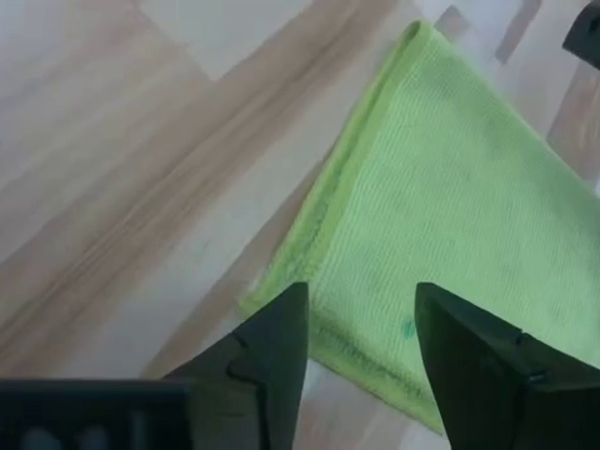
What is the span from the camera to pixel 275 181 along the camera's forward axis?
0.14 meters

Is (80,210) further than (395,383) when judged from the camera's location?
No

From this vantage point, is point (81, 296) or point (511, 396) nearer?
point (511, 396)

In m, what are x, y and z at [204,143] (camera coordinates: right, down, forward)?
(-0.030, -0.026, 0.130)

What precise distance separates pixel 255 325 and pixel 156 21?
0.11 m

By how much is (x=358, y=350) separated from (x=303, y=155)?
0.07 metres

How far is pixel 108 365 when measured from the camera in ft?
0.34

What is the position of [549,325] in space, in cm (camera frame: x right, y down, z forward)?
(11.3, 4.6, 17.7)

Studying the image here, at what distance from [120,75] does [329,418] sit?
0.12 metres

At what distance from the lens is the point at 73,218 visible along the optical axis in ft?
0.36

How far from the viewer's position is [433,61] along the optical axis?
0.608ft

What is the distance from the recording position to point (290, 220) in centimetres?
13.7

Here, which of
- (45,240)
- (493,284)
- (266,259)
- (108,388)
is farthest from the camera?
(493,284)

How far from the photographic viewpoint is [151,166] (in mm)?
121

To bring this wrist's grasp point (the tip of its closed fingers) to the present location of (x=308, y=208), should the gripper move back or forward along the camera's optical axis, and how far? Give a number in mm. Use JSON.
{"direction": "forward", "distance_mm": 32}

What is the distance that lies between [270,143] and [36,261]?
0.08 m

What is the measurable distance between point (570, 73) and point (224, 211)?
0.24 meters

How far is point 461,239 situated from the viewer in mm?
168

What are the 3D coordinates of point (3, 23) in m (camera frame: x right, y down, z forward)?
(-0.080, -0.054, 0.113)

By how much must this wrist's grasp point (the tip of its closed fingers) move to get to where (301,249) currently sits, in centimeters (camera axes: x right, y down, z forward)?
(-1.6, -1.1, 2.7)

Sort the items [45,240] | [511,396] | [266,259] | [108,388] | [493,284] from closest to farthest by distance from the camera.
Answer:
1. [108,388]
2. [511,396]
3. [45,240]
4. [266,259]
5. [493,284]

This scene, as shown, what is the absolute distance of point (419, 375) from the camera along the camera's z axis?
0.14m

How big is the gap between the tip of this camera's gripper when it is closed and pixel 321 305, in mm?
28

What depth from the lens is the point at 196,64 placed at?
5.31 inches

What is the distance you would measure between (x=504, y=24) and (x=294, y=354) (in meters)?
0.23

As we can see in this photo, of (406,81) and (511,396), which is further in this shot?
(406,81)

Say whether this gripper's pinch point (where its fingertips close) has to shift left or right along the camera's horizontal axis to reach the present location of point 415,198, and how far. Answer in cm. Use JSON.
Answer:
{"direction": "right", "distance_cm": 3.0}
